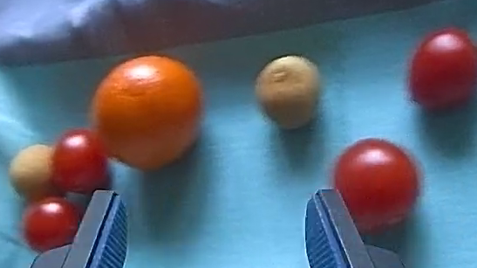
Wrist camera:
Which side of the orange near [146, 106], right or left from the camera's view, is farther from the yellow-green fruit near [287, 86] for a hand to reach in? Left.
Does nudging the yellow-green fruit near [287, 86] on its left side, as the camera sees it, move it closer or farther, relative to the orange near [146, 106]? Farther.
